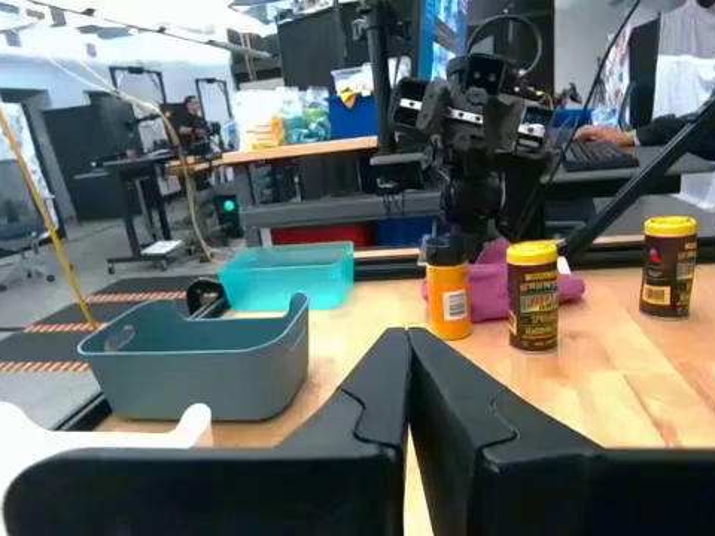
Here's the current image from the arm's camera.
### camera to the surface at (709, 112) distance pls
Approx. 625 mm.

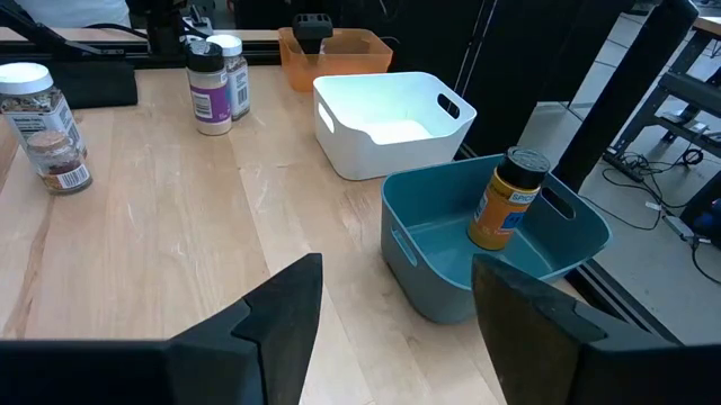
### camera to the surface at (370, 333) distance pls
Approx. 319 mm.

